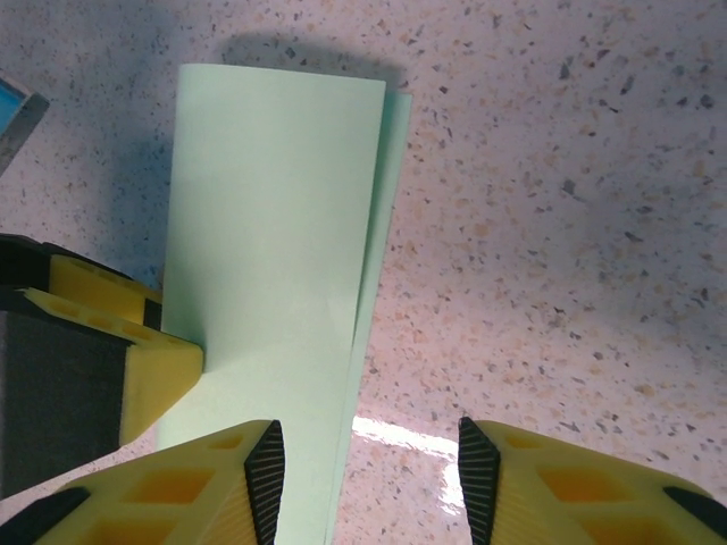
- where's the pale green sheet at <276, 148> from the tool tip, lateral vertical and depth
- 3.3 centimeters left, 4.3 centimeters up, 9.4 centimeters forward
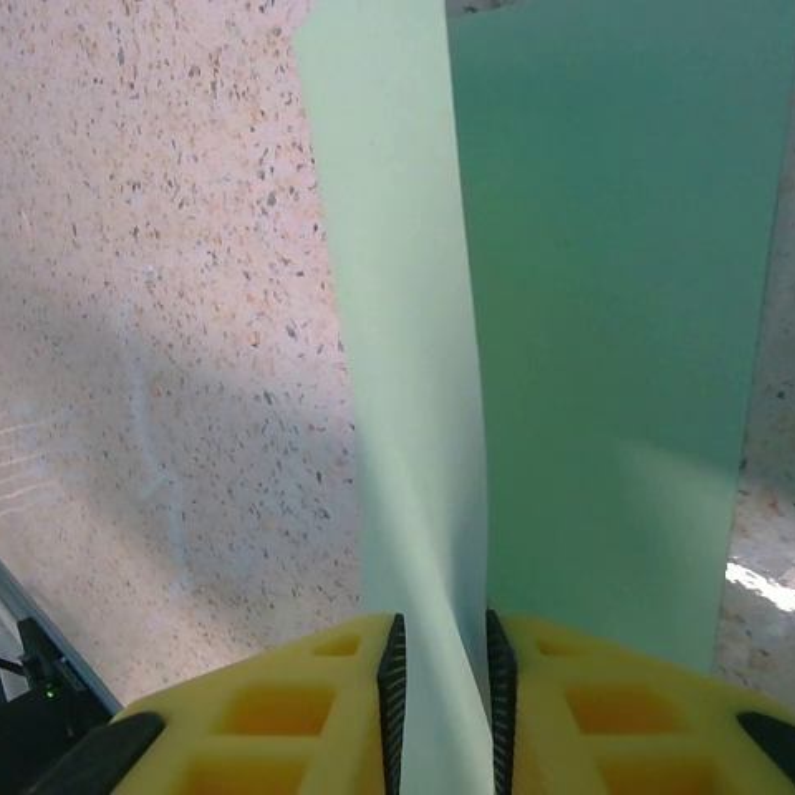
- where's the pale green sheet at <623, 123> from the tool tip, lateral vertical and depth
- 2.8 centimeters right, 6.7 centimeters up, 4.3 centimeters forward
